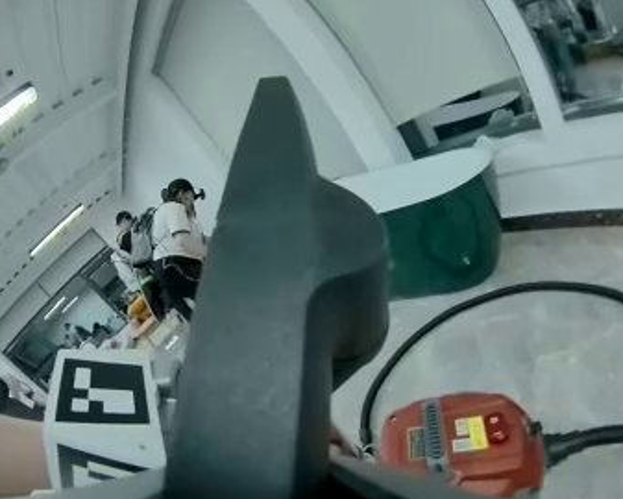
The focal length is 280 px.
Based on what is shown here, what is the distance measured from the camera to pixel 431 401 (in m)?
0.429

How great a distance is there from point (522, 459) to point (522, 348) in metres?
0.694

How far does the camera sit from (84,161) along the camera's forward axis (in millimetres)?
3344

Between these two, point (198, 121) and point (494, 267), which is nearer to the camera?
point (494, 267)

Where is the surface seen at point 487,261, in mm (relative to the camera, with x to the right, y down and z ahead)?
(816, 27, 1215)

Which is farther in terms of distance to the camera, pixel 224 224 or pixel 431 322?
pixel 431 322

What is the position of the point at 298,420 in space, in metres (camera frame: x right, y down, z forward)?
(-0.002, 0.039, 0.056)

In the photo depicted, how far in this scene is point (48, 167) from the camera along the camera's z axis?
269.8cm

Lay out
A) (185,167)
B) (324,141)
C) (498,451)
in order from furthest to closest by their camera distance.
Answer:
(185,167)
(324,141)
(498,451)

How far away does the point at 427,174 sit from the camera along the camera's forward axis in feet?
4.615

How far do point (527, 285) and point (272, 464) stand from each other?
4.485ft

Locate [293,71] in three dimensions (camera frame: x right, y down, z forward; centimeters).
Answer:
(-9.9, -119.4, 177.8)

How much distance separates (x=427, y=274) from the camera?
1301 mm

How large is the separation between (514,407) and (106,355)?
1.947 ft

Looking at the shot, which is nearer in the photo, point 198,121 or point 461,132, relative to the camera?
point 461,132

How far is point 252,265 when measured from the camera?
2.98 inches

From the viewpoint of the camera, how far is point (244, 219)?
0.088m

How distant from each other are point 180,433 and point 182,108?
326.7 centimetres

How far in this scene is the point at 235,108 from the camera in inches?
90.41

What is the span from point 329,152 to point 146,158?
9.438ft

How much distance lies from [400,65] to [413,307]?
1300mm

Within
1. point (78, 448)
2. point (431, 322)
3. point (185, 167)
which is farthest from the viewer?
point (185, 167)

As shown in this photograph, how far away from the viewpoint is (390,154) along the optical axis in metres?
1.674
